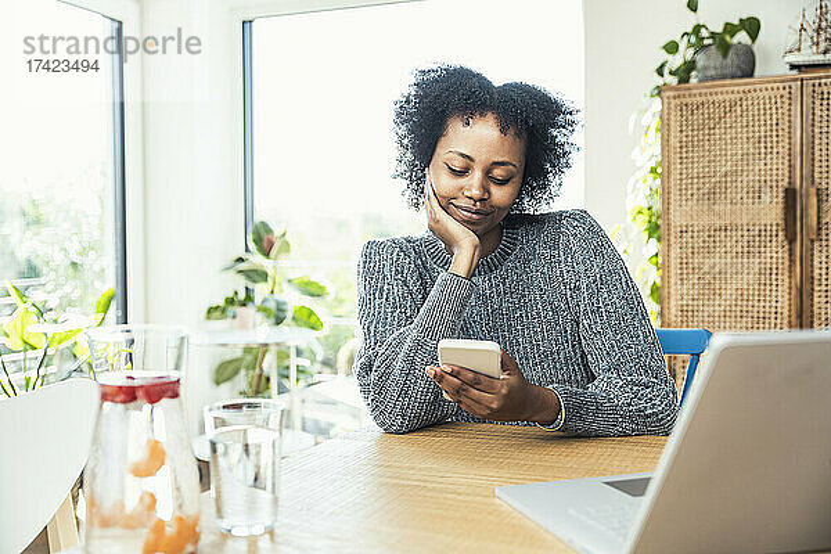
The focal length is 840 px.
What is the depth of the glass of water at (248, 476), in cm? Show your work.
Endpoints: (243, 399), (243, 536)
Actual size ≈ 13.8 cm
Apparent size = 536 − 399 = 137 px
Distance = focal length × actual size ÷ apparent size = 840 × 13.8 ÷ 137 = 84.6 cm
